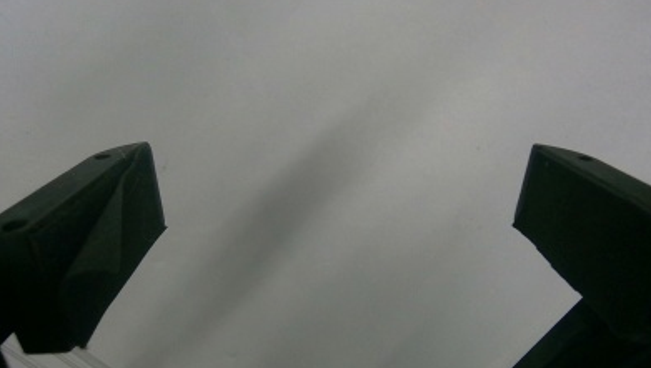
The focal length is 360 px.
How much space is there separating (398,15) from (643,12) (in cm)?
12.2

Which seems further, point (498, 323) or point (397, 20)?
point (498, 323)

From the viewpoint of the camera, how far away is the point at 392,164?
16.6 cm

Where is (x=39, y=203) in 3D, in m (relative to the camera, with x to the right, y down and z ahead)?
(-0.047, 0.003, 0.058)

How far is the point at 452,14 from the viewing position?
160mm

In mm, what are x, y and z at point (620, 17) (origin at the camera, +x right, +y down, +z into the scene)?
(141, -80, 171)

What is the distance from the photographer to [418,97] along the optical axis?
16.3 centimetres

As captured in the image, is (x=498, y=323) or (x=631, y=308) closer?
(x=631, y=308)

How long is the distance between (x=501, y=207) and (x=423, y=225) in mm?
41

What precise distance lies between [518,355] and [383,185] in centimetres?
11.8

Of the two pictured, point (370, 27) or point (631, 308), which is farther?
point (370, 27)

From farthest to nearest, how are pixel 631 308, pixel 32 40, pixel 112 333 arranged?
pixel 112 333
pixel 32 40
pixel 631 308

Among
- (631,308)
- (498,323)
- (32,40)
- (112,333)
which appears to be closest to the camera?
(631,308)

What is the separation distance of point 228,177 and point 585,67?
6.93 inches

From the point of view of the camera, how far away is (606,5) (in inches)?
6.67

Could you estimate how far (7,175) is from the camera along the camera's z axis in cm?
14.5

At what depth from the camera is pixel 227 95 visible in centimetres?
15.2

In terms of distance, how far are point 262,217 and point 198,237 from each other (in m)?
0.03

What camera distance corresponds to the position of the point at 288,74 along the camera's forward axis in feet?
0.51

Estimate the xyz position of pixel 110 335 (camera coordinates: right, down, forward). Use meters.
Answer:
(-0.096, 0.067, 0.160)

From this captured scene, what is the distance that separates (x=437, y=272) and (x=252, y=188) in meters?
0.10

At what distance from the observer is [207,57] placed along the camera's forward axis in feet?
0.49

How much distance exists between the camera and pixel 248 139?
0.16 m
